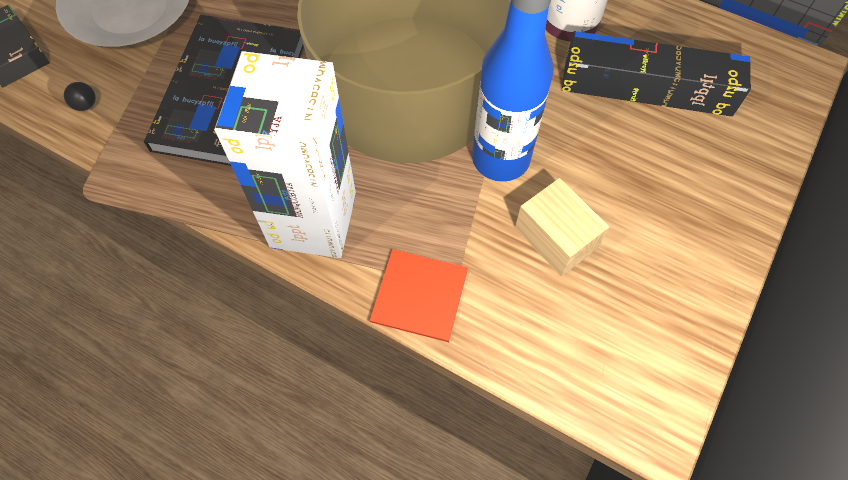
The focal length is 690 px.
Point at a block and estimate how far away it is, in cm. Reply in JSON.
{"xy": [560, 226], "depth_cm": 62.0}
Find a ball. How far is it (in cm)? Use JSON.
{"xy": [79, 96], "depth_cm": 70.6}
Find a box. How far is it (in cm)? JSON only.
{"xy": [290, 151], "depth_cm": 49.3}
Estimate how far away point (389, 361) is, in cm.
124.7
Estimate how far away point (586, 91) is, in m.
0.734
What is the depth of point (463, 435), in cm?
119.0
